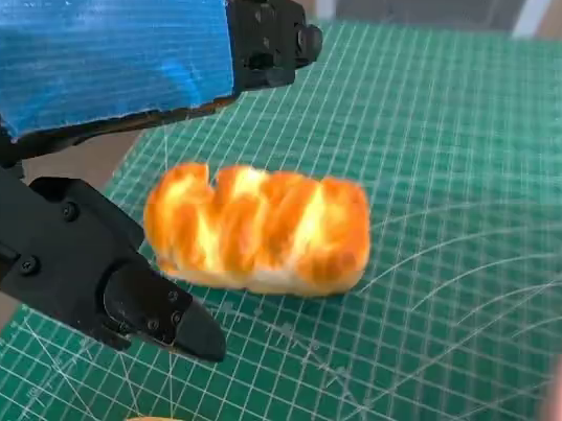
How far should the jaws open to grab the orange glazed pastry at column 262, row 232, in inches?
2.3
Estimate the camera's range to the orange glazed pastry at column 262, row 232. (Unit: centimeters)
18.7
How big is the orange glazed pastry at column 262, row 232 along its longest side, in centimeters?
10.7
